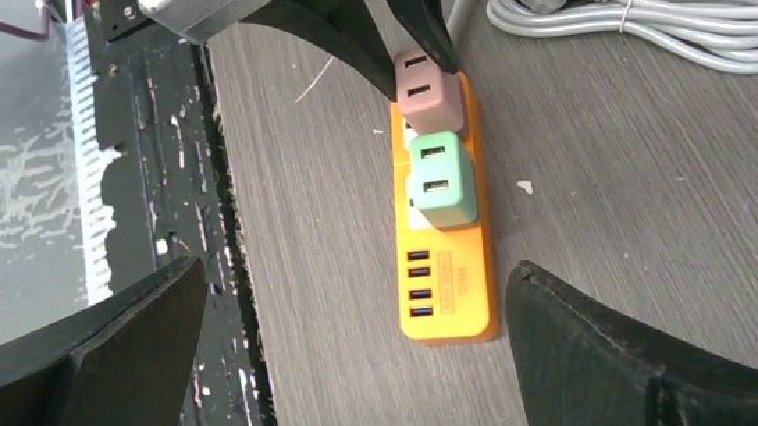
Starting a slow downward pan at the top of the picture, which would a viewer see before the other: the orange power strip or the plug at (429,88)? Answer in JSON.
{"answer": "the plug"}
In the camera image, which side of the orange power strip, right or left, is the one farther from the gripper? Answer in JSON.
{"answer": "right"}
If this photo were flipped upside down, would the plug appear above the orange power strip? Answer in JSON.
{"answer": "no"}
